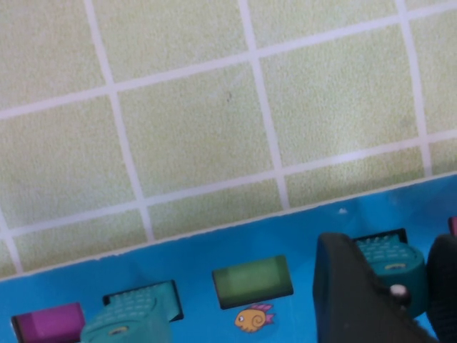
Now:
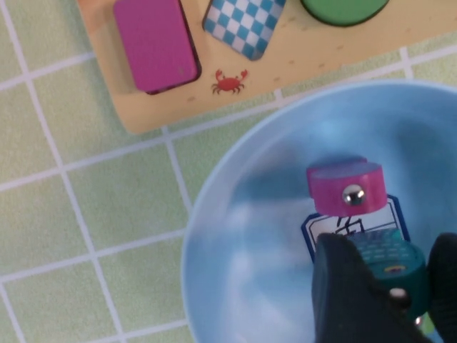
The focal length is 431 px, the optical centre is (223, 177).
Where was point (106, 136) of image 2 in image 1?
out of view
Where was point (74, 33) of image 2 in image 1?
out of view
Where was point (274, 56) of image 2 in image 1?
out of view
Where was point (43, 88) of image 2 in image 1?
out of view
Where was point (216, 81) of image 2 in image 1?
out of view
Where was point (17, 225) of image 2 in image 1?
out of view
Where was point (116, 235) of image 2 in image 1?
out of view
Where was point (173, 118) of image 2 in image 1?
out of view
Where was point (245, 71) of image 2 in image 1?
out of view
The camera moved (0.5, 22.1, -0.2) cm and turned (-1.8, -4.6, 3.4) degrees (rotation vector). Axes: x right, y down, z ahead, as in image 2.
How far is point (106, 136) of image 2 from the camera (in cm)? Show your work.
Match in image 1: out of view, so can't triangulate
Depth by eye: about 16.9 cm
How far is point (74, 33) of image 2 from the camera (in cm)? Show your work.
Match in image 1: out of view, so can't triangulate
Depth by eye: about 16.6 cm
